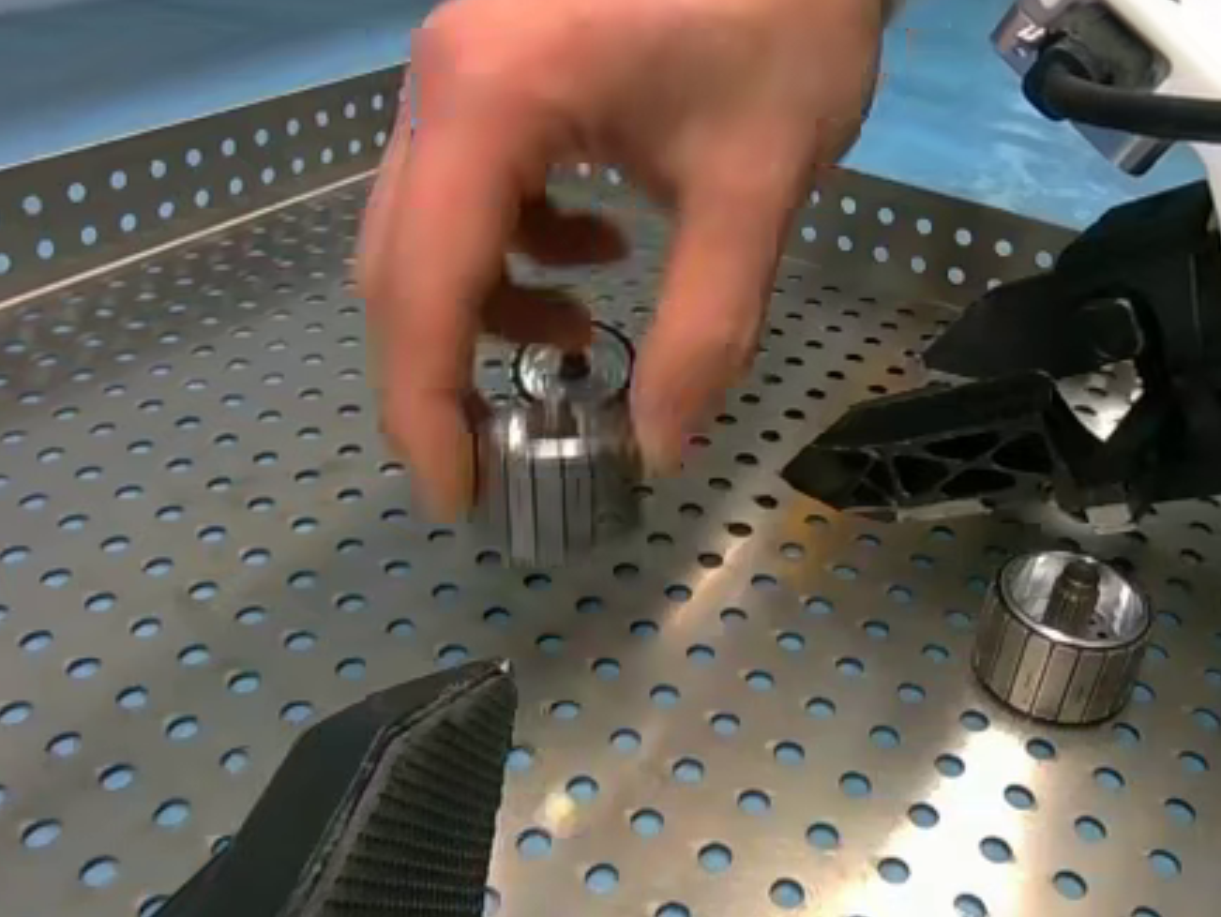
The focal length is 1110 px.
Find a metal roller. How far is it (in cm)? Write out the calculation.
Location: (1062, 628)
Endpoints: (1036, 718), (1085, 557)
Span in the image = √((1085 − 1036)² + (718 − 557)²) = 168 px
Physical span ≈ 3.6 cm
Distance from the camera = focal length × physical span ÷ span in the image = 1110 × 3.6 ÷ 168 = 23.8 cm
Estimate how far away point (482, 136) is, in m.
0.193
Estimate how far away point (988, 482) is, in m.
0.238
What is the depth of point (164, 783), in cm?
20.1
